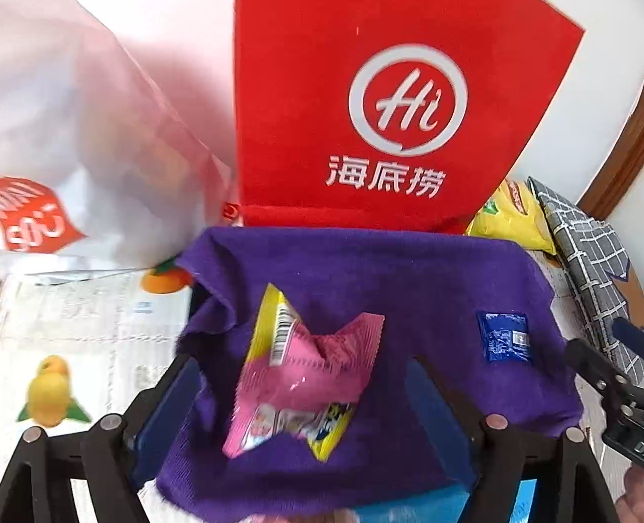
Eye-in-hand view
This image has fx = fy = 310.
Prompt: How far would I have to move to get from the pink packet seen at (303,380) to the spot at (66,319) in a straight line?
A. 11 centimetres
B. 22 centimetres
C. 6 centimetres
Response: B

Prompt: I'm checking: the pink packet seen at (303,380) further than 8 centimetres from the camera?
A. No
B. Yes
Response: B

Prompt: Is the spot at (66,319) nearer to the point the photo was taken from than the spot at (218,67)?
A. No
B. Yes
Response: B

